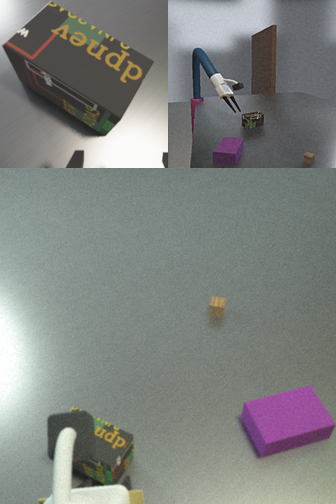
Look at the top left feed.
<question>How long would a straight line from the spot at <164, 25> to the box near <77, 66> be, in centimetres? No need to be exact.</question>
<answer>14 centimetres.</answer>
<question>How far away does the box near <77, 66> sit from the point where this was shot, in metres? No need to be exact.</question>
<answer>0.12 metres.</answer>
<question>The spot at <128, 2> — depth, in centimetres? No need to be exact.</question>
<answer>22 centimetres.</answer>
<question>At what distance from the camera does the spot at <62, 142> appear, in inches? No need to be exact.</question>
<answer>6 inches.</answer>
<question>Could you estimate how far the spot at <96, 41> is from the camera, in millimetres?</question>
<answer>126 millimetres.</answer>
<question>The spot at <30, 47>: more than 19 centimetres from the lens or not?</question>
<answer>No.</answer>
